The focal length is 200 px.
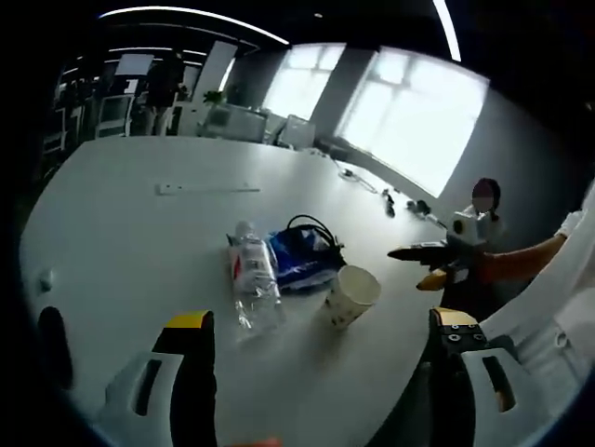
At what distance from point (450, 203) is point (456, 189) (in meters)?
0.183

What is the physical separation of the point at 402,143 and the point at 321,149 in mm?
1028

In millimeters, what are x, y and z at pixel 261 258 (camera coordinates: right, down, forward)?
(-70, 37, 248)

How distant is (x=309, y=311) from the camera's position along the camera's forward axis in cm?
27.9

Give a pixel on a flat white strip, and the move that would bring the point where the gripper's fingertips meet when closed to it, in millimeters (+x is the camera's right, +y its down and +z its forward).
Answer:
(206,188), offset (-274, -154, 315)

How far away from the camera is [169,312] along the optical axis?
0.177 m

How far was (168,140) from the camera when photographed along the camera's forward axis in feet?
2.051

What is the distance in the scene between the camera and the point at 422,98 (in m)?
1.802

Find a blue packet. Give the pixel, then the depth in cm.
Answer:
(299, 259), 33.7 cm

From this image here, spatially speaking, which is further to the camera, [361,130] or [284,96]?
[284,96]

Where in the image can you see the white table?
[139,233]

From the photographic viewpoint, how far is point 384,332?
0.958 feet

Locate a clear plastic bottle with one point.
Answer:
(249,275)

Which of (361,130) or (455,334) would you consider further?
(361,130)

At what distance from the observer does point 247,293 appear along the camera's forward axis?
0.213 m

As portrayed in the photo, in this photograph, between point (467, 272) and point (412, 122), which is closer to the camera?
point (467, 272)

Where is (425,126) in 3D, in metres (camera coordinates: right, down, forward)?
(1.322, -1.247, 1.886)

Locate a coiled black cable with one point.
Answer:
(314, 228)

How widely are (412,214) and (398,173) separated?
4.145 feet

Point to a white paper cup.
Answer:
[351, 296]

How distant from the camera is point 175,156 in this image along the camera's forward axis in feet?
1.681

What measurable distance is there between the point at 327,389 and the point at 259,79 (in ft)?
18.161

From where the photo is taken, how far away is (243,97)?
4.250 metres
